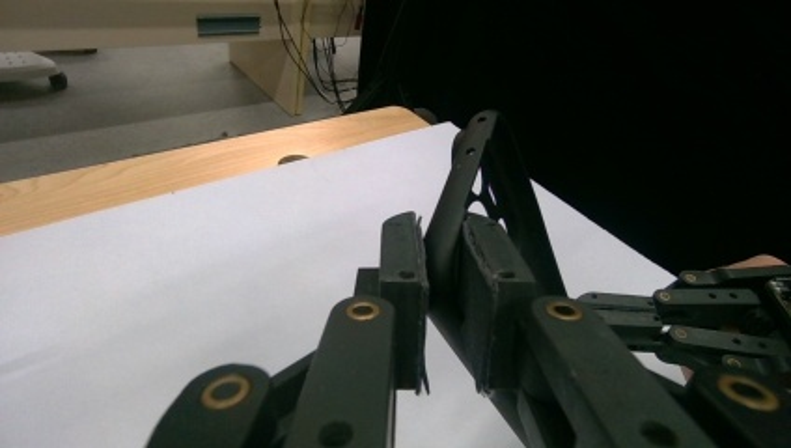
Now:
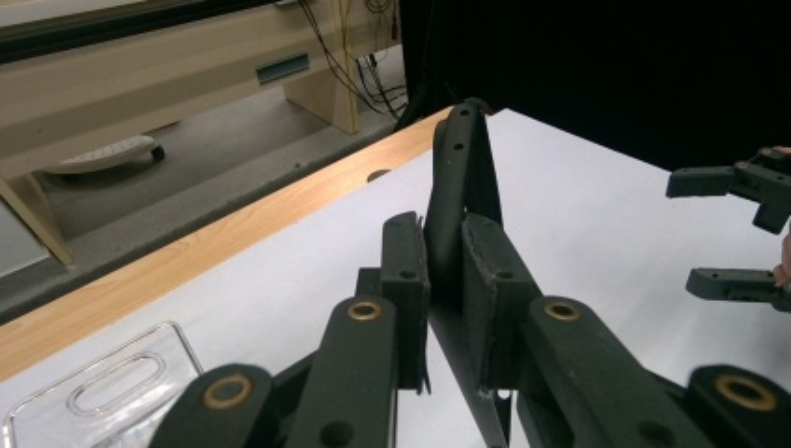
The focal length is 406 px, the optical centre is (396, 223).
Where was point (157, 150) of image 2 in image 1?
[58, 77]
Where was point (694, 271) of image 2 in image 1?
hidden
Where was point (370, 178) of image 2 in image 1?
[282, 161]
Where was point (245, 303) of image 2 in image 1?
[65, 282]
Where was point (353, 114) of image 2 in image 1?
[298, 96]
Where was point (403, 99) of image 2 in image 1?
[354, 93]
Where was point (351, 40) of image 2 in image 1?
[311, 16]
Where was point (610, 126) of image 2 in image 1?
[545, 167]
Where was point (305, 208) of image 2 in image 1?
[193, 178]
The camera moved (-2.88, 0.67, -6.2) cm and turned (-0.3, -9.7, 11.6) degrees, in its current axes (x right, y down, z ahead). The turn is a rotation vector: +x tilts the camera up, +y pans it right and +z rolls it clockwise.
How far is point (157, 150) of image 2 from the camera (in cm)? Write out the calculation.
Same point in image 1: (58, 77)
Lens distortion: small
With the camera's turn undone = (58, 77) rotated by (0.3, 9.7, -11.6) degrees = (141, 148)
Shift in x = 141 - 157 = -16 px
Pixels from centre = 141 - 396 = -255 px
Depth = (focal length * move right - pixels from centre * move ahead) / shift = (406 * (-2.88) - (-255) * (-6.2)) / (-16) = (-1169.28 - 1581) / (-16) = -2750.28 / (-16) = 171.9 cm
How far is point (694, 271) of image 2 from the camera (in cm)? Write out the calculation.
Same point in image 1: hidden, so can't triangulate
Depth ≈ 24.9 cm
